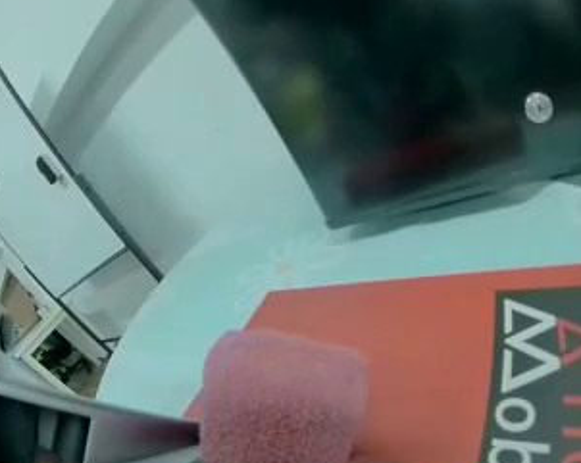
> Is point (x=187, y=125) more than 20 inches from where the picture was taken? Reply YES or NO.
YES
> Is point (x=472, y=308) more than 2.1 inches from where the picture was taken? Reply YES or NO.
YES
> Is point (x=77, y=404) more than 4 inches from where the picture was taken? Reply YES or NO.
NO
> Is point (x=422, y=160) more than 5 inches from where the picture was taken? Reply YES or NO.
YES
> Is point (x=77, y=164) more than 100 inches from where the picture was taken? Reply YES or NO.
NO
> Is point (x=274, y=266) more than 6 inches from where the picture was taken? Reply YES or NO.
YES
